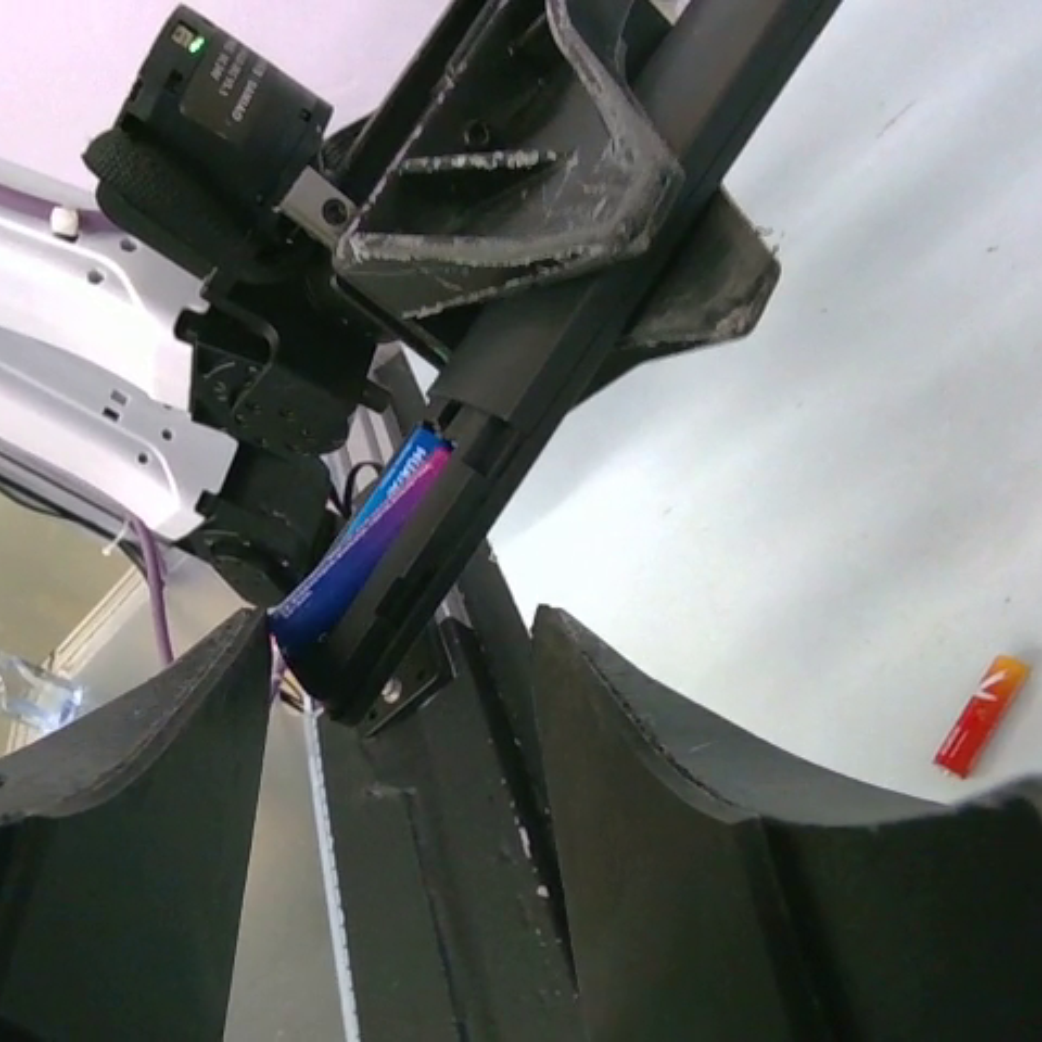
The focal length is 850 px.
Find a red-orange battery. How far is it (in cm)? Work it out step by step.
Location: (1004, 678)
Edge pixels: (949, 772), (1016, 660)
Span in pixels = sqrt((1016 - 949)^2 + (772 - 660)^2) = 131 px
Real span ≈ 4.3 cm
Distance = focal length * real span / span in pixels = 850 * 4.3 / 131 = 27.9 cm
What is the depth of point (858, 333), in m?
0.391
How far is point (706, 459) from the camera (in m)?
0.422
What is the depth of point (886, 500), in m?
0.342
